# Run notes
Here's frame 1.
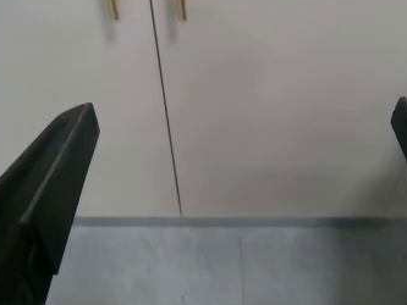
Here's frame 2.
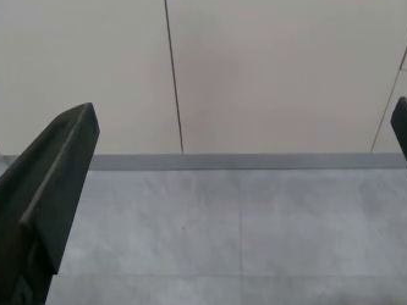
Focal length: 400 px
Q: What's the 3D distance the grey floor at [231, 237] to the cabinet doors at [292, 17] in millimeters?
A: 492 mm
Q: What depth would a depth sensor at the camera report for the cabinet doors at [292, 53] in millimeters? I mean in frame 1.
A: 532 mm
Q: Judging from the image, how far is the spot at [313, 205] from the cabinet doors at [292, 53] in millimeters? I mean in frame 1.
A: 383 mm
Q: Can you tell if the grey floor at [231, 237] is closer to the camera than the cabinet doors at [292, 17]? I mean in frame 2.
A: no
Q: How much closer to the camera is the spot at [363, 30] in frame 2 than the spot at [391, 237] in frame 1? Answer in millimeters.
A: 271 mm
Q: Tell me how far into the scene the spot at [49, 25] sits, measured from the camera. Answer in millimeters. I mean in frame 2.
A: 661 mm
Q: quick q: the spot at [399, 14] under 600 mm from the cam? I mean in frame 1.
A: yes
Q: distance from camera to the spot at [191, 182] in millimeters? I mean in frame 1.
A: 753 mm
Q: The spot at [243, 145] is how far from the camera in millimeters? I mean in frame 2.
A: 879 mm
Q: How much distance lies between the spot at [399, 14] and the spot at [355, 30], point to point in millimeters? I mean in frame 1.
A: 56 mm
